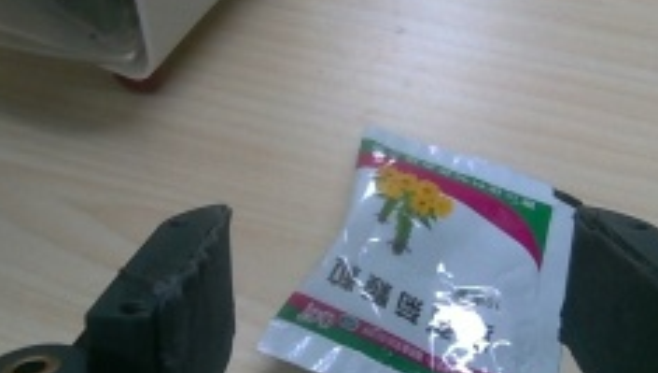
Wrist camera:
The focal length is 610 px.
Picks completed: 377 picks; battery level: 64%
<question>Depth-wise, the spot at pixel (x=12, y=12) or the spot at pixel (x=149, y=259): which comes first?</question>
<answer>The spot at pixel (x=149, y=259)</answer>
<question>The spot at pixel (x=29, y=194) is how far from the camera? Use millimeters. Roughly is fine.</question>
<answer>About 178 mm</answer>
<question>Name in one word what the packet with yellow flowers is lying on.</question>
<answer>Table</answer>
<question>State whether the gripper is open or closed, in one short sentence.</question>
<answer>The gripper is open.</answer>
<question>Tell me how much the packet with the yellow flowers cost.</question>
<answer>Can't tell from the photo.</answer>
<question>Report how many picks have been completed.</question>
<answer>377 picks</answer>
